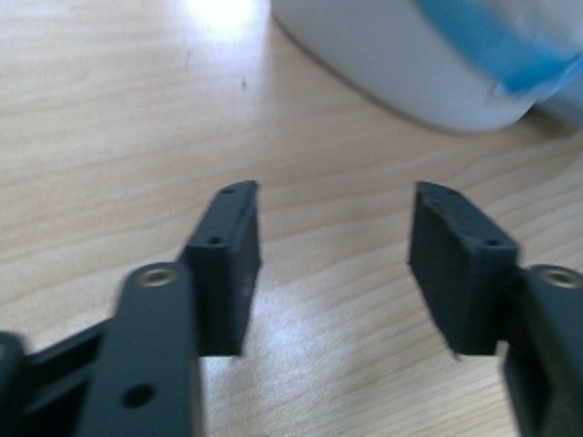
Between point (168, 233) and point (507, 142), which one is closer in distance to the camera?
point (168, 233)

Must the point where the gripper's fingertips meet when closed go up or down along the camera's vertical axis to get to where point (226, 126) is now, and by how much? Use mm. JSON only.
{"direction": "up", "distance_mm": 39}

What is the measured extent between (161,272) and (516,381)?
70mm

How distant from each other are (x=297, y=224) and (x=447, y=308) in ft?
0.28

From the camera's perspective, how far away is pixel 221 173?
0.17m

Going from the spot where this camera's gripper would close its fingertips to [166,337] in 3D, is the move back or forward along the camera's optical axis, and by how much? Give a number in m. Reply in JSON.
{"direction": "back", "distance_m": 0.046}

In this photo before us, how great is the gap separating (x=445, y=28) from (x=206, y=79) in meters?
0.12

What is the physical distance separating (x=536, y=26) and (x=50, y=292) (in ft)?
0.64

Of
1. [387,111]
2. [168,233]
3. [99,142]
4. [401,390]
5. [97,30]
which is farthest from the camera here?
[97,30]

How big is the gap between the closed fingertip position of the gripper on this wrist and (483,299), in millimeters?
46

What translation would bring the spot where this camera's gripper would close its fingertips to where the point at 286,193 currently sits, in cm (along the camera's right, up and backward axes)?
(-1.2, 0.6, -6.4)

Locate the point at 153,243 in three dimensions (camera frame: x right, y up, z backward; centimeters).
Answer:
(-5.3, -0.9, -15.5)

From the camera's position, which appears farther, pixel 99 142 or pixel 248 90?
pixel 248 90

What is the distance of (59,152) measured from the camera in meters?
0.18

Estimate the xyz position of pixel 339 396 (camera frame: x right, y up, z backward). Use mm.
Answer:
(16, -58, -128)

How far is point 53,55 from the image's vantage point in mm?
210

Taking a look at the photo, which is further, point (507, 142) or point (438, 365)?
point (507, 142)

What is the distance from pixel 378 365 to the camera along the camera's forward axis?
0.13m

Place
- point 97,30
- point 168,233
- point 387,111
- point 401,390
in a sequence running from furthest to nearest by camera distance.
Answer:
point 97,30, point 387,111, point 168,233, point 401,390

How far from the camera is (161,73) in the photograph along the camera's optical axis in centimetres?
20.8

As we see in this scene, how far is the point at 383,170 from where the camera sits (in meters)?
0.18

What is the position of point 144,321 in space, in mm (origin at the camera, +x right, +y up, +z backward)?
(-24, -17, -65)

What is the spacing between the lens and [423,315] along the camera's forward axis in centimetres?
14.5

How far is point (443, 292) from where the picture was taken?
3.54 inches

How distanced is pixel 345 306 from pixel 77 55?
0.19 m

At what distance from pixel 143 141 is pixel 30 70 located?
0.08 m

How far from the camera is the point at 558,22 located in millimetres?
129
